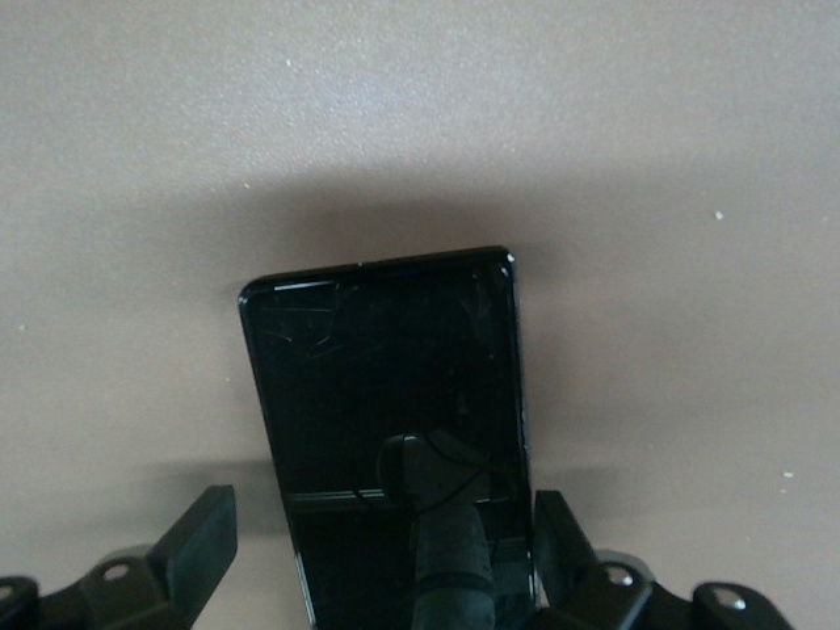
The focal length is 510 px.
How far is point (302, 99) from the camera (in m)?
0.12
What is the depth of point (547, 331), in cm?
14.2
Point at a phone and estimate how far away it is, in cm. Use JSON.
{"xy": [386, 366], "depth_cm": 13.1}
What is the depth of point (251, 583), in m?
0.16
